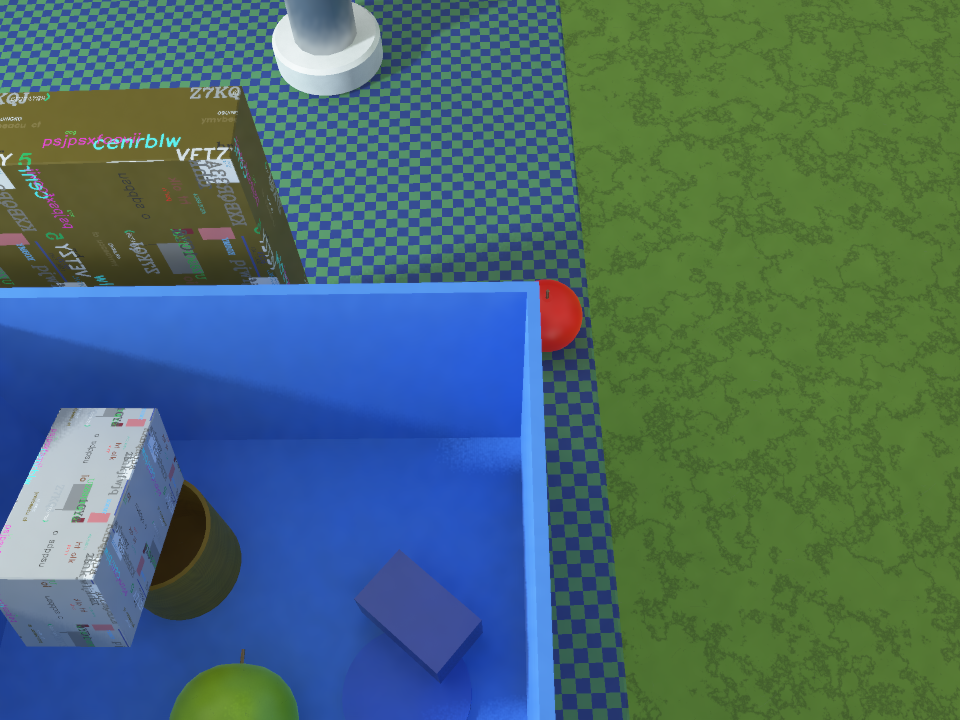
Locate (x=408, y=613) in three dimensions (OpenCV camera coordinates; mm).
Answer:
(-49, 175, 627)

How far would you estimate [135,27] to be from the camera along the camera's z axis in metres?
0.980

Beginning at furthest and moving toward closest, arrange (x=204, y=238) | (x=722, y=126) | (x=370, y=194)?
(x=722, y=126) → (x=370, y=194) → (x=204, y=238)

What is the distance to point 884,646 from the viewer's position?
129.6 cm

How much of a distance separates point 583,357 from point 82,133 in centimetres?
42.9

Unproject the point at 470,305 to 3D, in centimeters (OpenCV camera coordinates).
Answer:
(-0.6, -3.4, 56.0)

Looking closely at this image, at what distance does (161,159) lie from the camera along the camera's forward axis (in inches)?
19.35

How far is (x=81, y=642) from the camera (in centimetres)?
54.0

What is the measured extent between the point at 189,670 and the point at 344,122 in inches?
20.93

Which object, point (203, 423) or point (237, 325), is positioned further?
point (203, 423)

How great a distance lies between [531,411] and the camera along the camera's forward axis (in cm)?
50.8

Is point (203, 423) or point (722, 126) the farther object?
point (722, 126)

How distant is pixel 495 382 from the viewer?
651 millimetres

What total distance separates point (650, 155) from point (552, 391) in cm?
109.8

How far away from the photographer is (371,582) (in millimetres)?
638

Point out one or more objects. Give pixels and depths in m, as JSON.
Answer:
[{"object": "box", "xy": [89, 528], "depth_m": 0.517}]

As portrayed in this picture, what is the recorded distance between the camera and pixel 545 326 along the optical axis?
0.733m

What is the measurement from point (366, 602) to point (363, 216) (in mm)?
376
